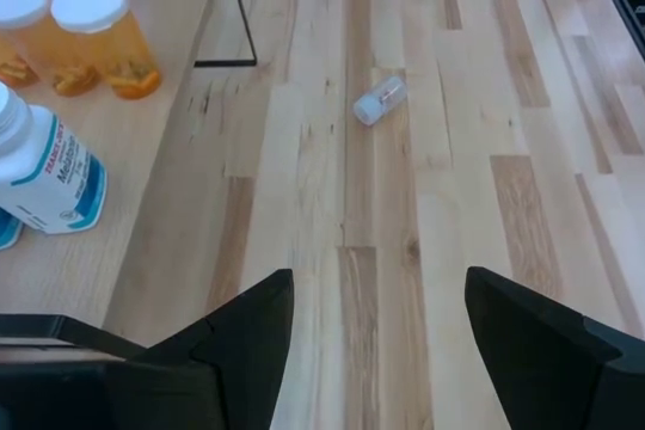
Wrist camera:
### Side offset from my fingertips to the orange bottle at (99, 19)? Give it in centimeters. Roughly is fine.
16 cm to the left

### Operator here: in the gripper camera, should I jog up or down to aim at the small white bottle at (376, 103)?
Up

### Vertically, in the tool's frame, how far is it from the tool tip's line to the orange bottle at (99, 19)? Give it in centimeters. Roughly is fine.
9 cm up

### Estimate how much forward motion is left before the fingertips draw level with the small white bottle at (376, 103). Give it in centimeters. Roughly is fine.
About 38 cm

